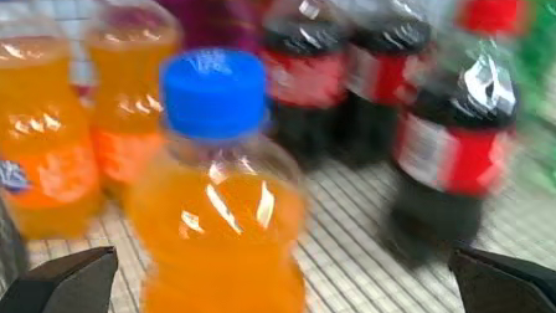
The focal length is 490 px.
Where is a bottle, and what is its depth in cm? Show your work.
Position in the image: (217, 204)
Edges: (148, 250), (296, 239)
Apparent span = sqrt((296 - 148)^2 + (250 - 239)^2) = 148 px
True span: about 4.6 cm
Depth = focal length * true span / apparent span = 490 * 4.6 / 148 = 15.2 cm
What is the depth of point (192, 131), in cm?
13.3
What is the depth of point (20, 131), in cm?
27.4
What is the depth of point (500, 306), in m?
0.084
